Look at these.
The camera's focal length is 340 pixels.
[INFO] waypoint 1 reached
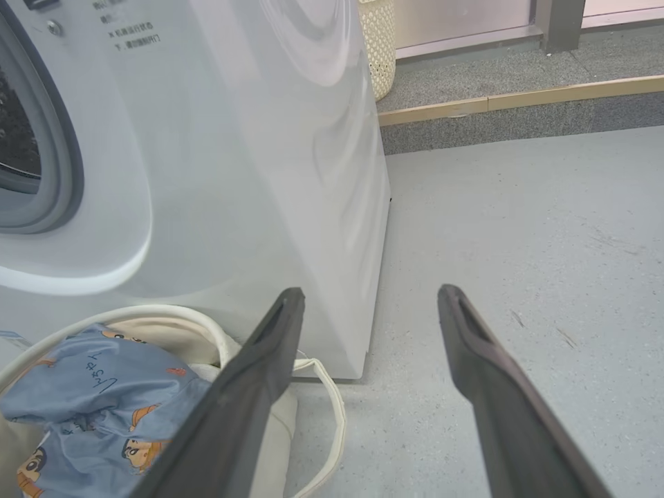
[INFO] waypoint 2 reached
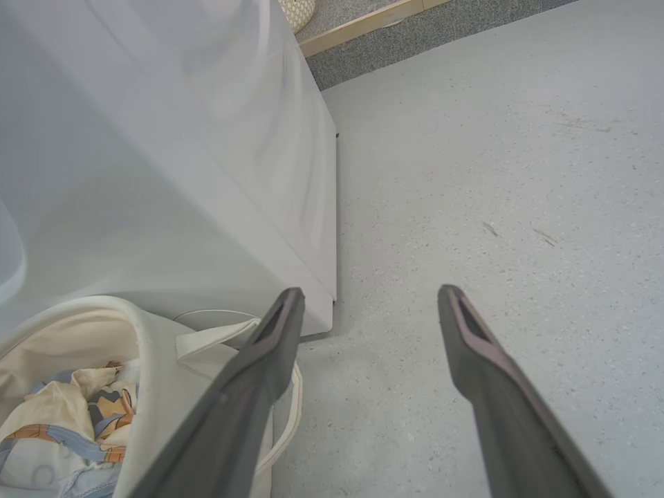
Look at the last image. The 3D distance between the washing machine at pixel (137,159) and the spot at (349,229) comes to 36.1 centimeters.
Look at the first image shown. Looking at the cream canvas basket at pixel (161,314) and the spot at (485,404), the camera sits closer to the spot at (485,404).
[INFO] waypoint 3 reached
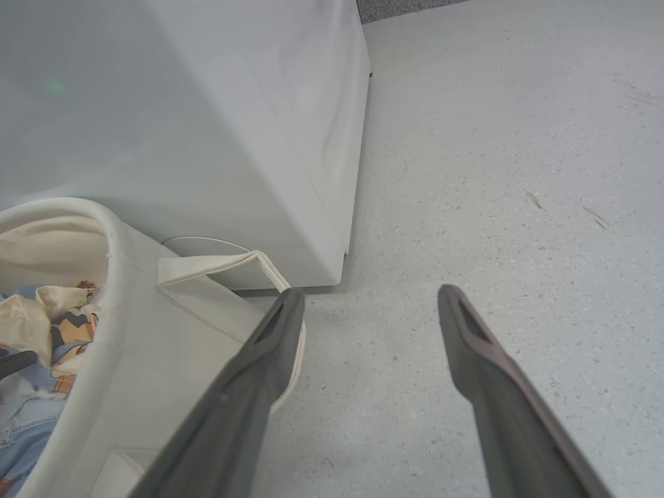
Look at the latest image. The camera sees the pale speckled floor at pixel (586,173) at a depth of 36.9 centimeters.
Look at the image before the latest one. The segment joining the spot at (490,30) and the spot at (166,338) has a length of 83.7 centimeters.
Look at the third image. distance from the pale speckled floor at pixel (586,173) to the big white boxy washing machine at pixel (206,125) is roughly 40.6 centimeters
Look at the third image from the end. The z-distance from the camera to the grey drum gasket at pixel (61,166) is 29.4 centimeters.
